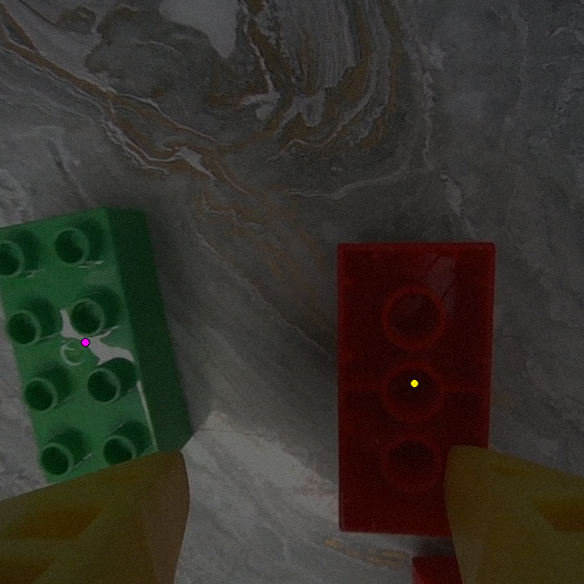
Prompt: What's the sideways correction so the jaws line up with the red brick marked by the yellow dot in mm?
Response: right by 22 mm

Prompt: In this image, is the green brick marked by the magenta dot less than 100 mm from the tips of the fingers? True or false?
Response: true

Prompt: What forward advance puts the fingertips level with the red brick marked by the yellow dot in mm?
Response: 18 mm

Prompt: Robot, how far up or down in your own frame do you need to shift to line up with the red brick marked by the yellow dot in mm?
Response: up by 8 mm

